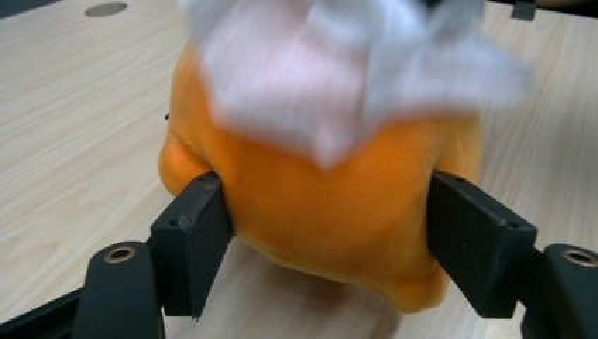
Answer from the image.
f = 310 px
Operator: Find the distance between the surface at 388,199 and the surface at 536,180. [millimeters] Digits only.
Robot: 148
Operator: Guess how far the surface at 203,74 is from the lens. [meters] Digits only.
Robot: 0.081
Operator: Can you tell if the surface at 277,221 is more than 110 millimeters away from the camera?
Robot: Nope
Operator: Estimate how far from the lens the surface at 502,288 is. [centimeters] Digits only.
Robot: 6.8
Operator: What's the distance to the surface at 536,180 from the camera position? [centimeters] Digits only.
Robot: 17.2
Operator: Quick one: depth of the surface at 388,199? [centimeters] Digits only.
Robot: 7.7
